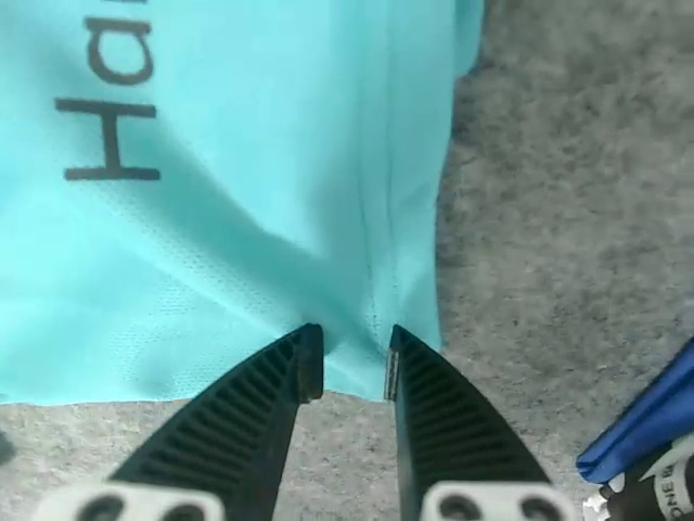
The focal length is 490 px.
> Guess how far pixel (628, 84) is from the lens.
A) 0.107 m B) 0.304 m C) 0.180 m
A
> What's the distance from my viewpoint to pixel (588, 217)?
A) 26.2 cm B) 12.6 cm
B
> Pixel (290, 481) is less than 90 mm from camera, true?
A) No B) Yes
A
